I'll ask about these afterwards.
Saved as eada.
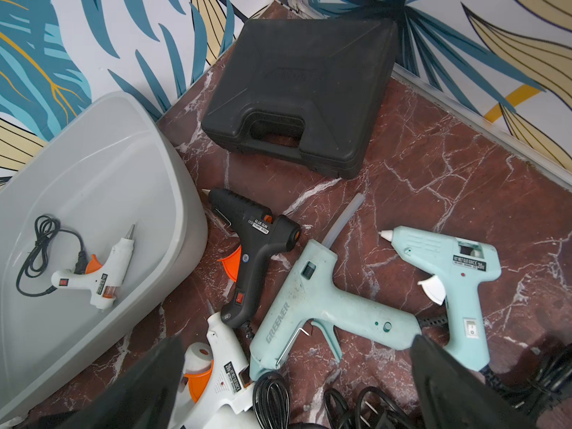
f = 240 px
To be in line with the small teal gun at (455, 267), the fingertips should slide sixteen centimetres to the right.
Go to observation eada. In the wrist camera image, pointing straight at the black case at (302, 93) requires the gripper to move up.
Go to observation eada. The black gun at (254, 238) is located twenty-two centimetres from the end effector's fingertips.
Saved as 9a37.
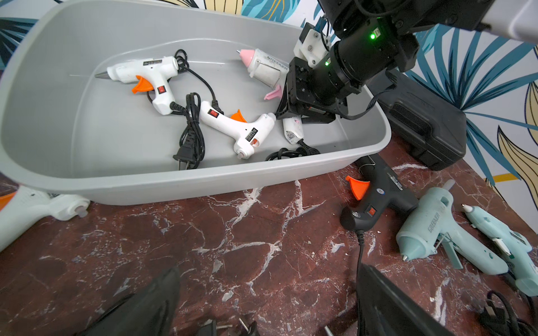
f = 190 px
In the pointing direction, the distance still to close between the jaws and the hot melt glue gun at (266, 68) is thirty-three centimetres.
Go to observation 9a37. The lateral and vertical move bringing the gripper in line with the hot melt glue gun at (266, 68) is zero centimetres to the left and eight centimetres up.
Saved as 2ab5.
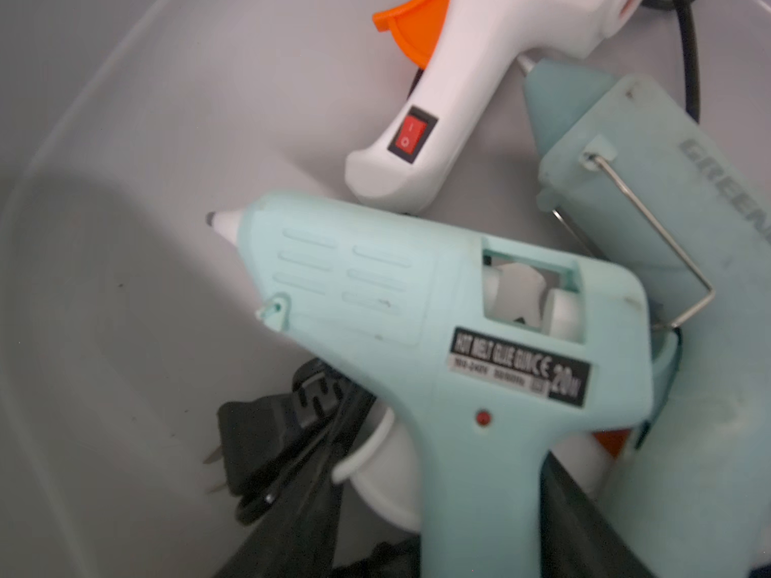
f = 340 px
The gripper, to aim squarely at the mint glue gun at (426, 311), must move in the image up.
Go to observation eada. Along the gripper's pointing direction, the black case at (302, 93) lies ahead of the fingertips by twenty-seven centimetres.
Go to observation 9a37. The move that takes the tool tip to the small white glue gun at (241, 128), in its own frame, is four centimetres to the left, zero centimetres up and twenty-three centimetres forward.
